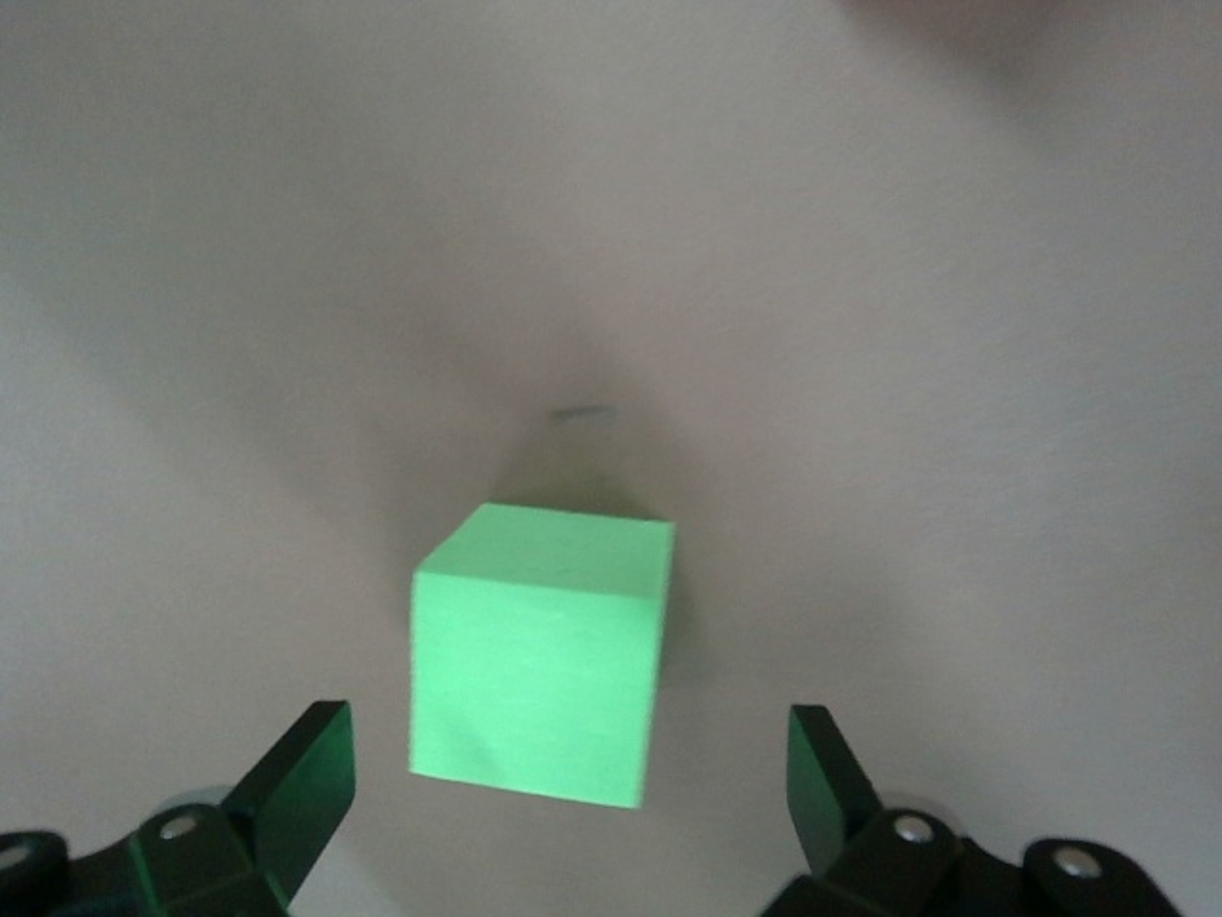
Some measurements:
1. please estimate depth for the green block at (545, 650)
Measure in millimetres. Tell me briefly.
Approximately 178 mm.
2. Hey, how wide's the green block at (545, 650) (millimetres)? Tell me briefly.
About 61 mm across.
